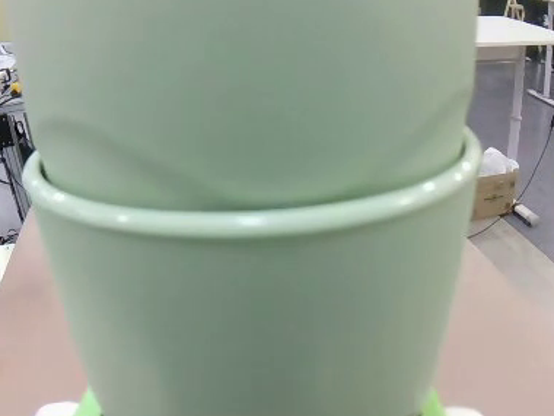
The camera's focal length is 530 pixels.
How far is the spot at <496, 208> from me, looking through this camera? (in inches) Answer: 92.1 inches
Please report the distance between the lens and the spot at <516, 81>. (in inches) Answer: 83.4 inches
What's the z-distance of the spot at <76, 32> from the camera? (in inches) Answer: 2.3 inches
Which is farther from the spot the photo was taken from, the spot at <19, 108> or the spot at <21, 339>? Answer: the spot at <19, 108>
how far away is the spot at <147, 219> from the camera in this shot
(in inches) Answer: 2.5 inches
Range to the spot at <156, 372>? (in inches) Answer: 3.0 inches
